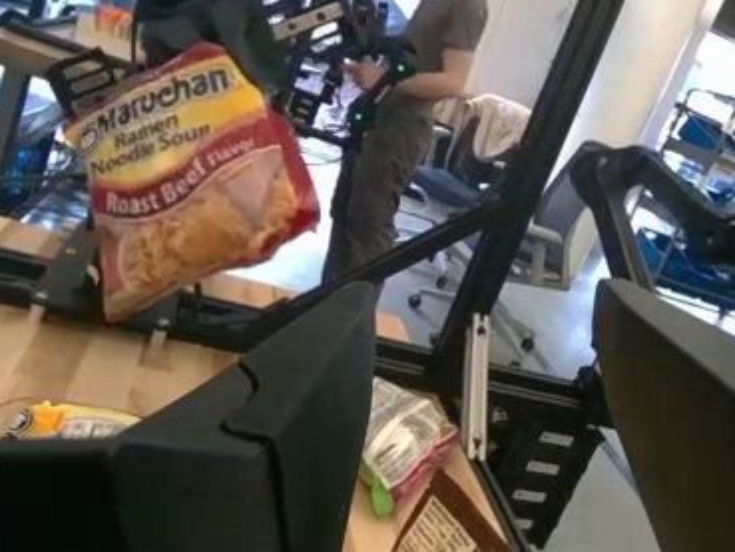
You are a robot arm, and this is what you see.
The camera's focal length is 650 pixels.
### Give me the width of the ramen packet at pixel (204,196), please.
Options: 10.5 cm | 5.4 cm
10.5 cm

